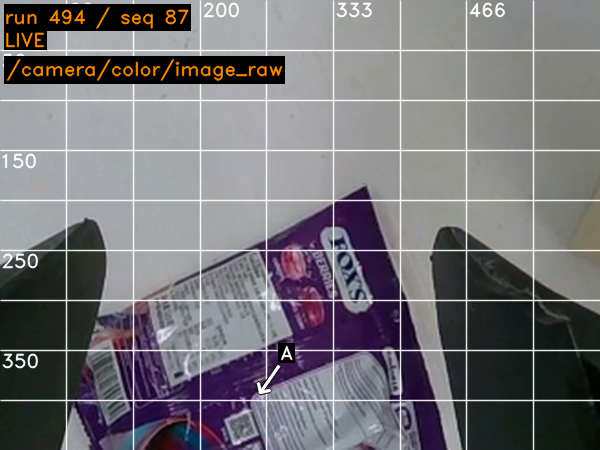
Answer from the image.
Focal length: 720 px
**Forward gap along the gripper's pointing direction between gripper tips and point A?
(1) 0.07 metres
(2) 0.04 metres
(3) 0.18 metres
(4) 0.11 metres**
2

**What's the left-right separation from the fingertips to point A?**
left: 0.01 metres

